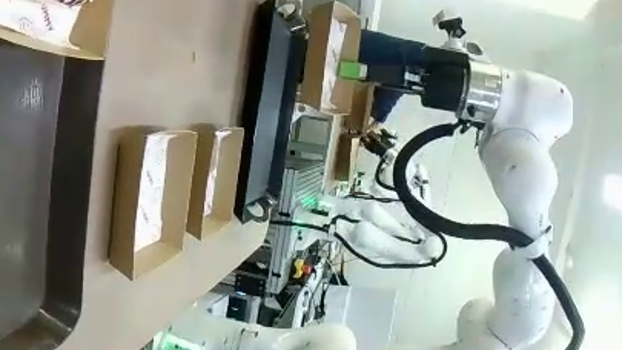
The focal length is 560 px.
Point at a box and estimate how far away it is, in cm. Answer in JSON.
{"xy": [140, 169], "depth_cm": 50.7}
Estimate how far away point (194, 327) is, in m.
1.146
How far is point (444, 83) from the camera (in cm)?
73.3
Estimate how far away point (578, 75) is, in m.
3.865
